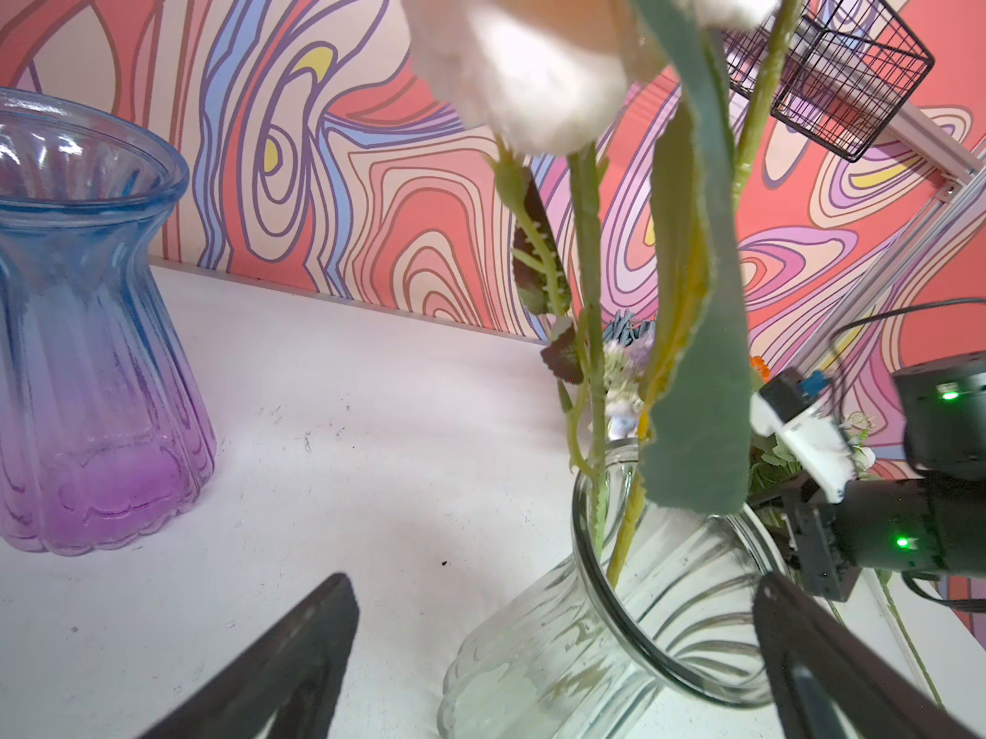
To line up with the vase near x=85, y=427, the gripper should sidestep left.
Left/right direction to push the vase to the cream bloom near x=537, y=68: right.
The vertical direction in the image that takes the gripper toward the cream bloom is up.
